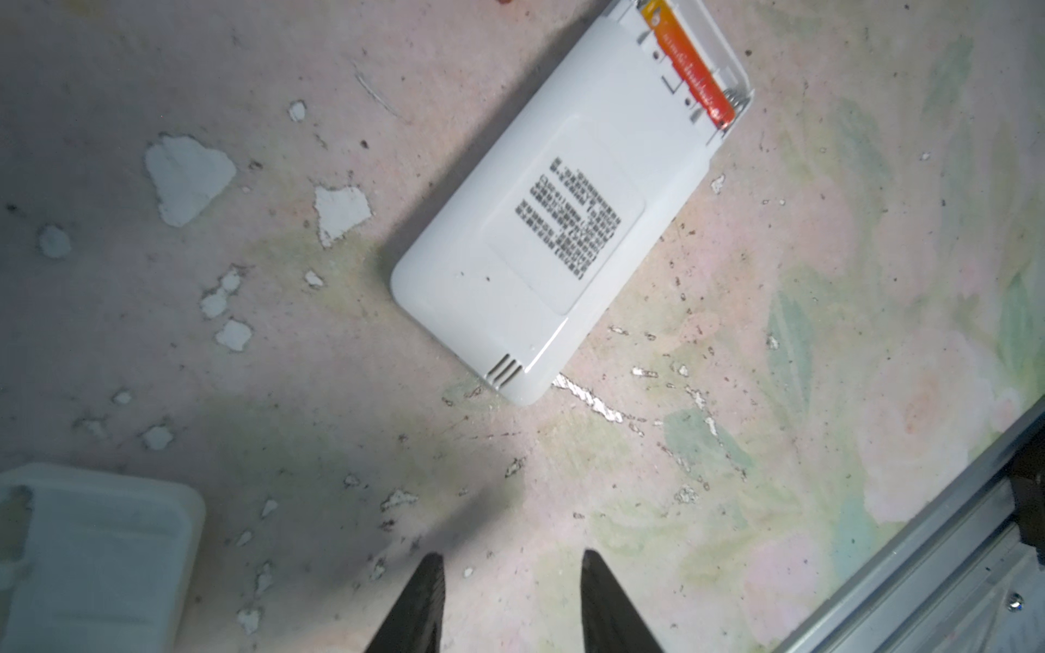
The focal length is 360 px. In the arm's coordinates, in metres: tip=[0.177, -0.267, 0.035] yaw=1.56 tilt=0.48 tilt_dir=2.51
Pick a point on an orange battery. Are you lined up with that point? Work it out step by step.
Orange battery: pixel (672, 37)
Spot straight below the gripper: (480, 516)
Offset right in the image ≈ 0.057 m
Offset up in the image ≈ 0.140 m
Image right, in the arm's axes = (cos(yaw), sin(yaw)) = (cos(1.56), sin(1.56)) = (0.011, 1.000)
Image up, in the arm's axes = (-sin(yaw), cos(yaw)) = (-1.000, 0.011)
Move = offset right * image right + offset up * image up = 0.057 * (0.011, 1.000) + 0.140 * (-1.000, 0.011) = (-0.139, 0.059) m
Goal = tip + move = (0.177, -0.267) + (-0.139, 0.059) = (0.038, -0.208) m
Distance to move = sqrt((-0.139)^2 + 0.059^2) = 0.151 m
Lined up (within 0.02 m)? 0.151 >= 0.02, so no
